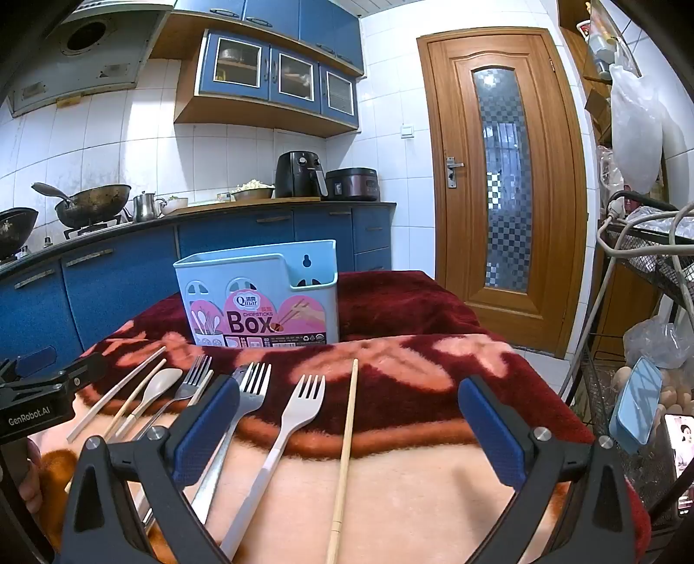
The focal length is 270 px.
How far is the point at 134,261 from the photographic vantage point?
54.9cm

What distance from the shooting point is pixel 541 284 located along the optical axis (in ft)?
3.691

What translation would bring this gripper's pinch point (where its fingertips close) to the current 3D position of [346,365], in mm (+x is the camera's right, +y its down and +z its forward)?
(-3, 23, 109)

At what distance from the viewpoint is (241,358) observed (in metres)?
0.257

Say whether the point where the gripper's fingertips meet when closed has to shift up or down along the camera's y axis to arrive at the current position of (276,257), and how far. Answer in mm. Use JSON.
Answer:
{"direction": "up", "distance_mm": 79}

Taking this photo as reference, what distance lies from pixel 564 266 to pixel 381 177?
1.188 metres

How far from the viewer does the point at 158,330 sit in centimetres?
34.9

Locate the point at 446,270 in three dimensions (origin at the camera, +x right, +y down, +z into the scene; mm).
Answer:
(566, -179, 1453)

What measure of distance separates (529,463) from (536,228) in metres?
1.420

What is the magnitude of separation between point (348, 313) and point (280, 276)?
0.433 feet

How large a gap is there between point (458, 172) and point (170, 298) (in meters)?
1.415

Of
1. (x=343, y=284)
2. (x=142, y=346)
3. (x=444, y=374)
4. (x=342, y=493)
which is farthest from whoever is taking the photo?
(x=343, y=284)

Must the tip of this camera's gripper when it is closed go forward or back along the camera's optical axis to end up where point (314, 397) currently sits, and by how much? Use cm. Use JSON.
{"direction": "forward", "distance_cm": 6.4}

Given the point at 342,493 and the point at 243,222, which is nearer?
the point at 342,493

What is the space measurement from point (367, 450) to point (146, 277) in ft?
2.439

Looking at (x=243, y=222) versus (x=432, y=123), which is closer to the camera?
(x=243, y=222)

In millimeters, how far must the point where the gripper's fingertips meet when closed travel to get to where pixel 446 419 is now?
86

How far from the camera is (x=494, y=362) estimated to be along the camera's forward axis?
218 mm

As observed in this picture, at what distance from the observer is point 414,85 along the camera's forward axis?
3.839ft

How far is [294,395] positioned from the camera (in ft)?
0.640

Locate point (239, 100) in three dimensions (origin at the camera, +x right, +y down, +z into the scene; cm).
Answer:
(-47.5, -87.8, 84.8)

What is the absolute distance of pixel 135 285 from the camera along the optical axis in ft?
1.844

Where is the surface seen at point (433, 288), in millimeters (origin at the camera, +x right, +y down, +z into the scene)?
(146, -21, 436)

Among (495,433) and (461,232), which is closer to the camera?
(495,433)

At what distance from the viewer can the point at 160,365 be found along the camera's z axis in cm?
22.7

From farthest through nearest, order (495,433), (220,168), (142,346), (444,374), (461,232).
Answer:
(461,232), (220,168), (142,346), (444,374), (495,433)

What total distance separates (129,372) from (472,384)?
1.062 feet
